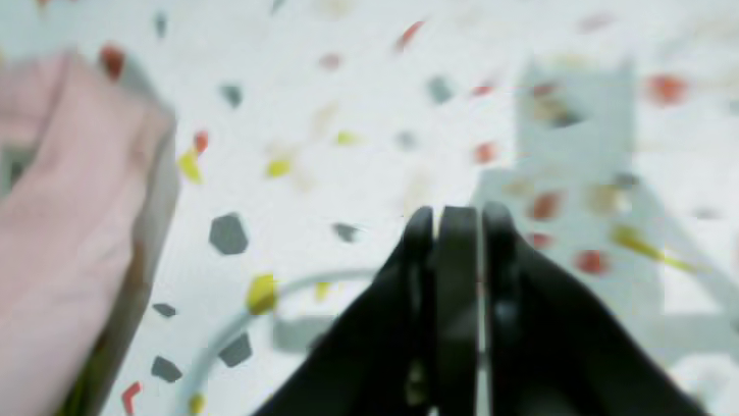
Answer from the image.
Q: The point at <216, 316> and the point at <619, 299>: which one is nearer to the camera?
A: The point at <619, 299>
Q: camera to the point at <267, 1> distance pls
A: Approx. 0.216 metres
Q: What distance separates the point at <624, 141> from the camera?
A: Approx. 0.183 metres
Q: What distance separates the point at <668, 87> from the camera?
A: Approx. 0.183 metres
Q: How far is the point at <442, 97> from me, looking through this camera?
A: Approx. 0.198 metres
